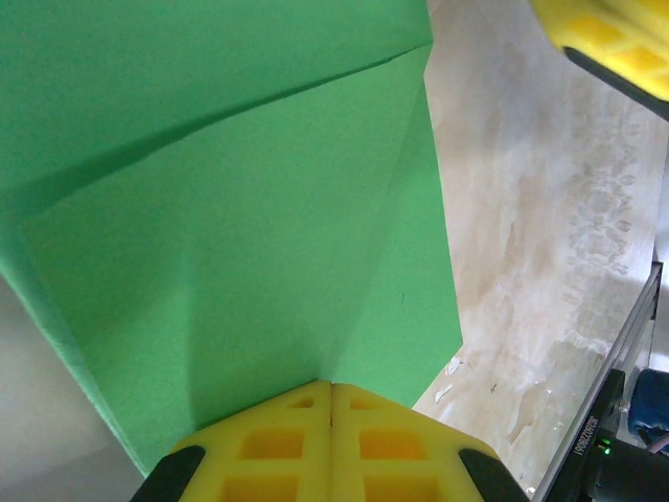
point (440, 439) z distance from camera: 67 millimetres
point (355, 428) z distance from camera: 71 millimetres
point (525, 114) z distance from camera: 154 millimetres
point (367, 273) z distance from camera: 96 millimetres
point (313, 198) z distance from camera: 82 millimetres
point (460, 241) z distance from camera: 133 millimetres
distance from camera to point (230, 352): 75 millimetres
estimated 3D distance, point (440, 439) to point (525, 114): 133 millimetres
